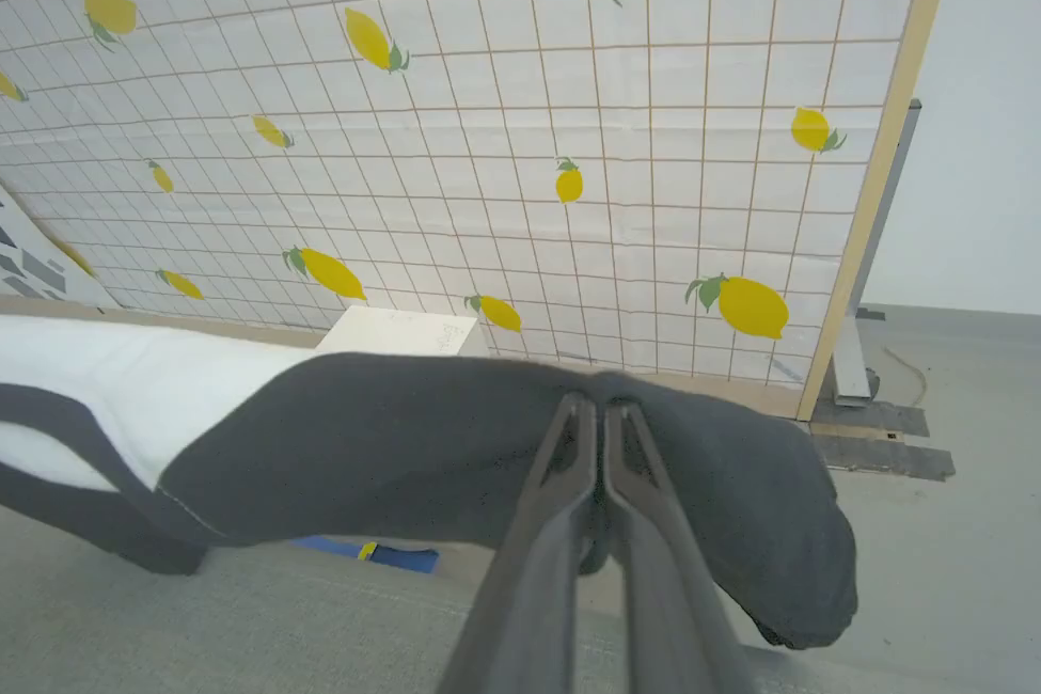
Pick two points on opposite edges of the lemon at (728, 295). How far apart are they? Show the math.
Physical size ≈ 12.0 cm
Edges: (695, 279), (785, 324)
Size in the image = √((785 − 695)² + (324 − 279)²) = 101 px
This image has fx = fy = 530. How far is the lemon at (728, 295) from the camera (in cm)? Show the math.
Depth = focal length × physical size / size in the image = 530 × 12.0 / 101 = 63.0 cm
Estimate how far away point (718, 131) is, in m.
0.48
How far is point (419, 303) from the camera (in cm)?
77.0
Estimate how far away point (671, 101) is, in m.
0.48
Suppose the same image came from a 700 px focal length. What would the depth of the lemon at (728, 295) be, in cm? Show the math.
Depth = focal length × physical size / size in the image = 700 × 12.0 / 101 = 83.2 cm
